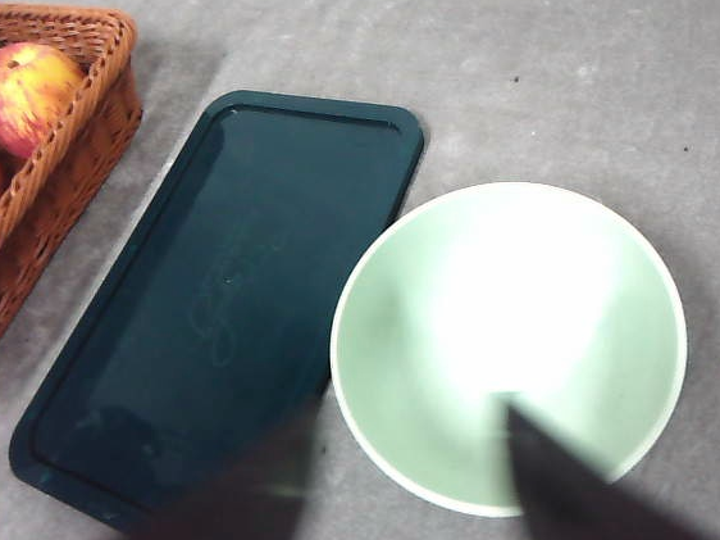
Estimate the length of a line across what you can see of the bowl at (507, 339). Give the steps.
Physical span: about 13.5 cm
Opposite edges: (340, 407), (674, 283)
Span in the image = sqrt((674 - 340)^2 + (407 - 283)^2) = 356 px
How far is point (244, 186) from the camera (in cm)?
36.4
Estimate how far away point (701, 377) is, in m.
0.253
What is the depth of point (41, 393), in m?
0.327
